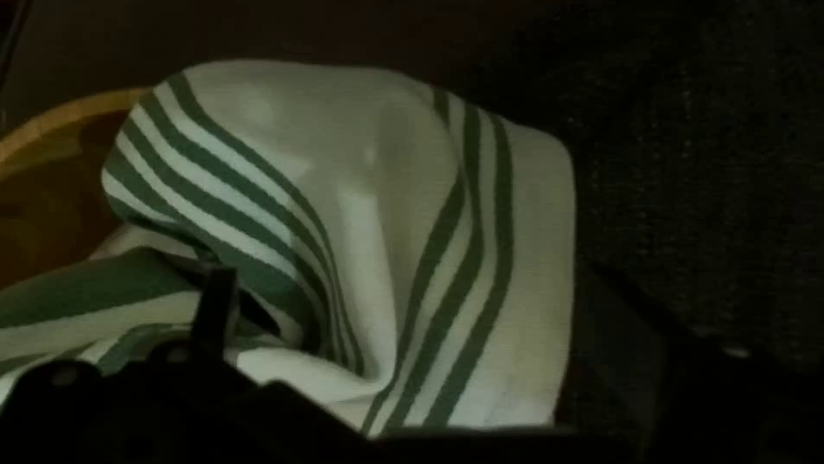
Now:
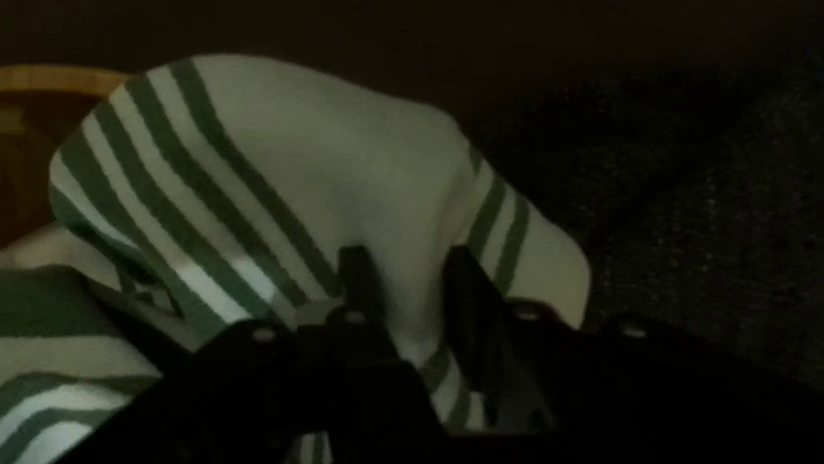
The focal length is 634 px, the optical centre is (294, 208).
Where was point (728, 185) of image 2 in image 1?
[703, 74]
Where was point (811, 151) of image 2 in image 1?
[785, 24]
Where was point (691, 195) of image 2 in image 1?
[668, 90]
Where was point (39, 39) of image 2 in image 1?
[91, 65]
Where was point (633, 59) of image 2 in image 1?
out of view
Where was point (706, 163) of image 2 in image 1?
[681, 57]
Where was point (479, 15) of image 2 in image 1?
out of view
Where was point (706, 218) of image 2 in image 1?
[684, 109]
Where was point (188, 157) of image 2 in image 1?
[205, 157]
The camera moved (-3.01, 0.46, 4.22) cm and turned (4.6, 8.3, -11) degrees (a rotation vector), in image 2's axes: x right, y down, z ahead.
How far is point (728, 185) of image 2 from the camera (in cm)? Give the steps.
Same point in image 1: (703, 74)
Lens distortion: small
Corrected for the turn = (703, 74) rotated by (-4.6, -8.3, 11) degrees = (592, 199)
Parallax in x = 592 - 728 = -136 px
Pixels from centre = 592 - 294 = 298 px
Depth = (focal length · move right - pixels from centre · move ahead) / parallax = (634 · (-3.01) - 298 · 4.22) / (-136) = (-1908.34 - 1257.56) / (-136) = -3165.9 / (-136) = 23.3 cm
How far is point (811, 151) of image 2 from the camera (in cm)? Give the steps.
Same point in image 1: (785, 24)
Lens distortion: small
Corrected for the turn = (785, 24) rotated by (-4.6, -8.3, 11) degrees = (665, 170)
Parallax in x = 665 - 811 = -146 px
Pixels from centre = 665 - 294 = 371 px
Depth = (focal length · move right - pixels from centre · move ahead) / parallax = (634 · (-3.01) - 371 · 4.22) / (-146) = (-1908.34 - 1565.62) / (-146) = -3473.96 / (-146) = 23.8 cm
